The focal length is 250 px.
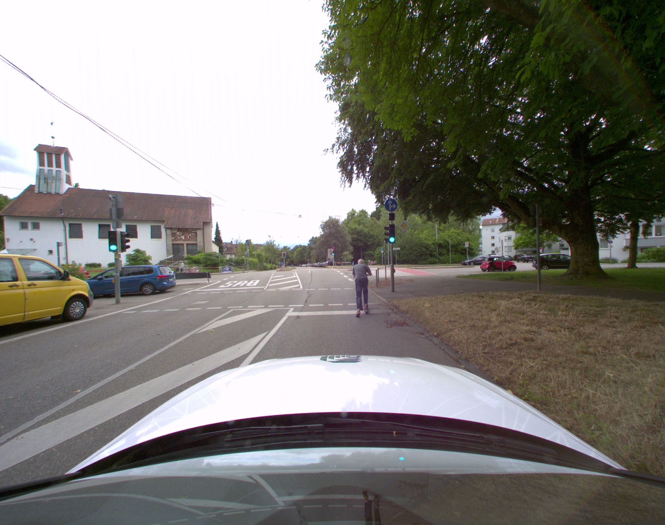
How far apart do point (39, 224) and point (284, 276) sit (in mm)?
44918

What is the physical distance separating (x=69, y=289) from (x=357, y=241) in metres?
54.8

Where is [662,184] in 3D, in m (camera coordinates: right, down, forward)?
(14.03, -3.27, 10.73)

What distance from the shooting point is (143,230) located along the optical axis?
134 ft

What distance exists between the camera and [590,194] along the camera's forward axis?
13.6 meters

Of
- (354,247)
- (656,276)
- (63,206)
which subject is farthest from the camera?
(354,247)

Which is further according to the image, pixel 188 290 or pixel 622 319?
pixel 188 290

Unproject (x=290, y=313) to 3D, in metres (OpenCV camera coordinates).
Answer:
(-1.40, 1.54, 7.36)

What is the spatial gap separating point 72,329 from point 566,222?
783 inches

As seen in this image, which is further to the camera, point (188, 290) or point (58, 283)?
point (188, 290)

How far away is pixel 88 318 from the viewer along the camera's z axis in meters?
7.66

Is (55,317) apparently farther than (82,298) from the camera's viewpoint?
No

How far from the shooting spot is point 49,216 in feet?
116

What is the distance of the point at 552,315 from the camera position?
15.9 ft

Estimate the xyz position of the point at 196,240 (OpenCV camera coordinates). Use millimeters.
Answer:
(-23725, -3375, 42029)

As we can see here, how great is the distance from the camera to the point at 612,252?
1269 inches

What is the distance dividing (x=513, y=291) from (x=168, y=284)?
16253 millimetres

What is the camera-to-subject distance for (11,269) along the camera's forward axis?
19.4ft

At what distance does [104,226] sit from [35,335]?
44842 millimetres

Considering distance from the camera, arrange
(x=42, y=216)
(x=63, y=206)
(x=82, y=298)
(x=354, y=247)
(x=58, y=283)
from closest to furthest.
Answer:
(x=58, y=283), (x=82, y=298), (x=42, y=216), (x=63, y=206), (x=354, y=247)

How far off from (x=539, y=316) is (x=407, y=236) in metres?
37.4

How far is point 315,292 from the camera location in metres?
12.2

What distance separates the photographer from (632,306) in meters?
4.79
